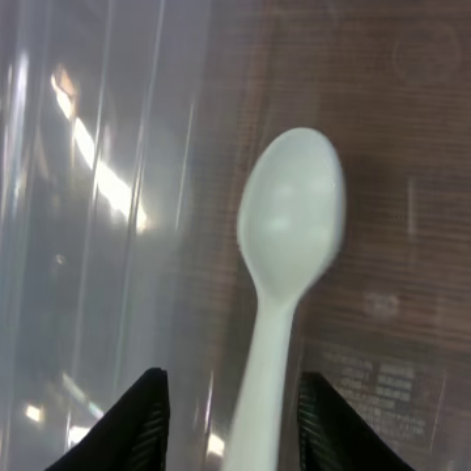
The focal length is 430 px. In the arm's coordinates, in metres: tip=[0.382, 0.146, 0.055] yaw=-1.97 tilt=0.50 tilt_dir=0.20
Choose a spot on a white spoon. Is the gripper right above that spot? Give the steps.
White spoon: at (291, 221)
Spot straight below the gripper: (285, 323)
Gap right in the picture ≈ 0.004 m
Gap up in the picture ≈ 0.037 m
Picture right, in the arm's axes = (cos(yaw), sin(yaw)) = (cos(-1.97), sin(-1.97)) = (-0.389, -0.921)
Picture up, in the arm's axes = (-sin(yaw), cos(yaw)) = (0.921, -0.389)
Move = gap right × picture right + gap up × picture up = 0.004 × (-0.389, -0.921) + 0.037 × (0.921, -0.389) = (0.033, -0.018) m
New position = tip + move = (0.382, 0.146) + (0.033, -0.018) = (0.415, 0.128) m
Distance to move = √(0.033² + (-0.018)²) = 0.038 m
Lined up (within 0.02 m)? 0.038 ≥ 0.02, so no
